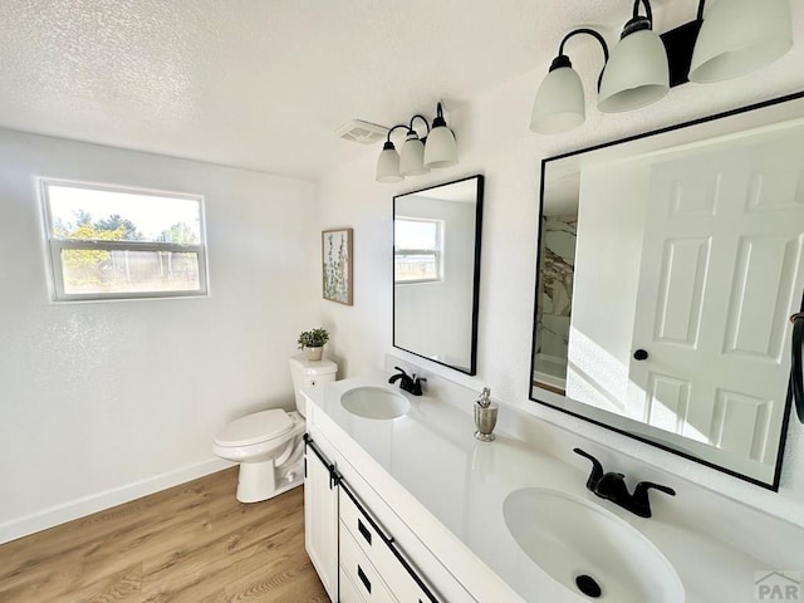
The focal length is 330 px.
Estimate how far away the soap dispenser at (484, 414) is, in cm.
117.3
